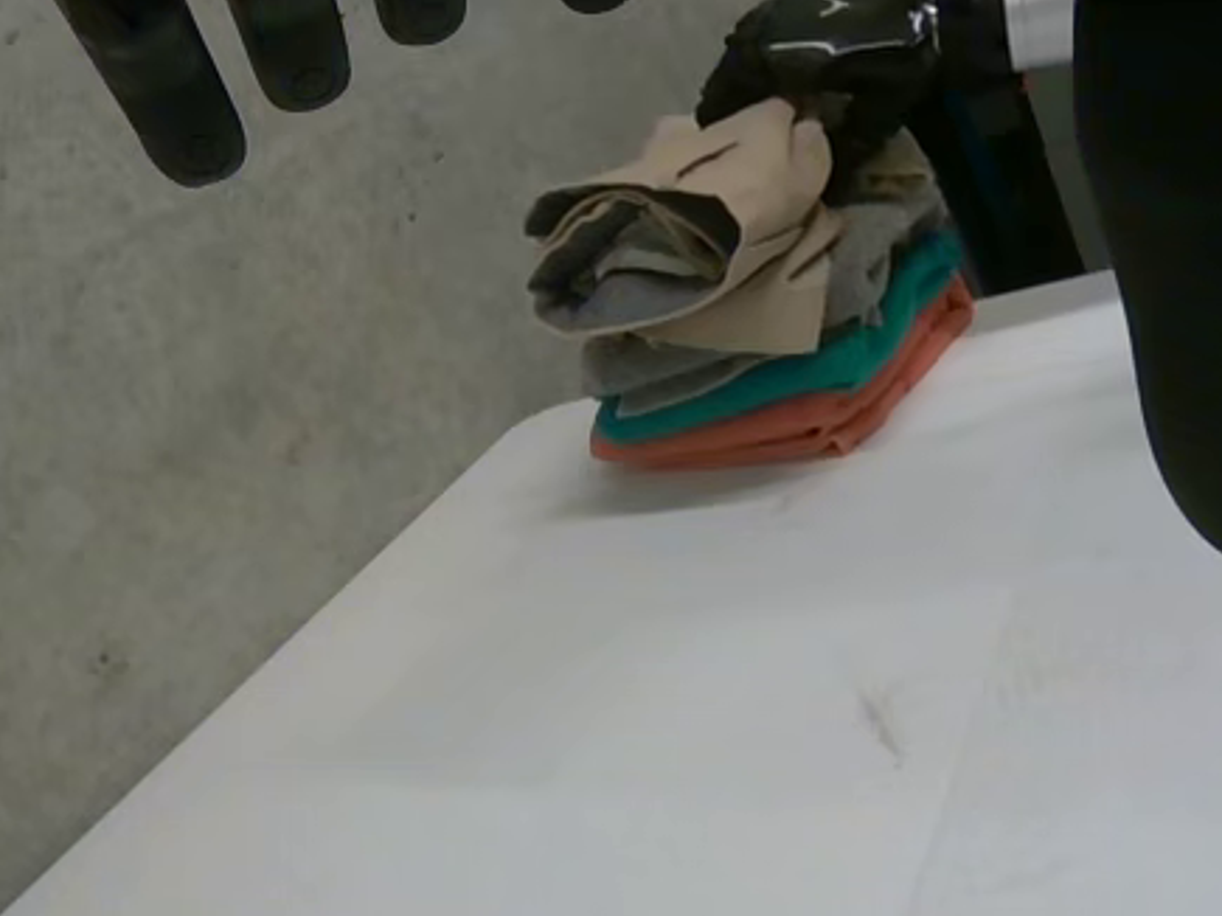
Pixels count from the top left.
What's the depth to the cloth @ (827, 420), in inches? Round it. Roughly 25 inches.
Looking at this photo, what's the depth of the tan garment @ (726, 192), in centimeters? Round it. Roughly 57 centimeters.
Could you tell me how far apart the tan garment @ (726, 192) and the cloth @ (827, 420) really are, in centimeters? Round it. Roughly 15 centimeters.
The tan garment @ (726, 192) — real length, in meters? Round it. Roughly 0.18 meters.
